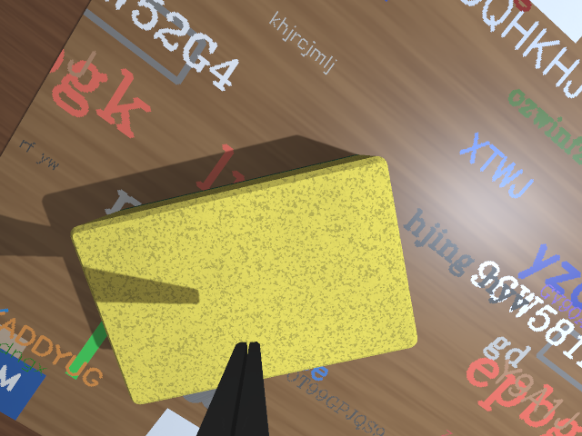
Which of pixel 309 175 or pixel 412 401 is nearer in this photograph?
pixel 309 175

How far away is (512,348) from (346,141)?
0.132m

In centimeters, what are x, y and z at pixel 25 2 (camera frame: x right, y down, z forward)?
(-10.9, -8.8, 14.0)

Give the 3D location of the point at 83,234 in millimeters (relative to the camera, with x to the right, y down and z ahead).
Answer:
(-72, 6, 119)

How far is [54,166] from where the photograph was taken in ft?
0.496

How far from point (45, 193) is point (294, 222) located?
117mm

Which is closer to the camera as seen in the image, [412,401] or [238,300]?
[238,300]

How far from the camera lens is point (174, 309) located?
12.5 centimetres

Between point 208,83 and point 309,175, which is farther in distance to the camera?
point 208,83

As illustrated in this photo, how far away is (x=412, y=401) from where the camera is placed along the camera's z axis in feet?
0.580

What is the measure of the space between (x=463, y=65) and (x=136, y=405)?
222 millimetres

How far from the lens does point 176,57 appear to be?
0.469 feet

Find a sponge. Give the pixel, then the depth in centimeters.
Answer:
(251, 276), 12.2 centimeters

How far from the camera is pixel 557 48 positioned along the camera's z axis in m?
0.144

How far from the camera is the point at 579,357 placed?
6.79 inches

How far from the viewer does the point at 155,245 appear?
120mm

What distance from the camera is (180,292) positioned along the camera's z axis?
0.404ft

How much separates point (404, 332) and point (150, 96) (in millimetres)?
140
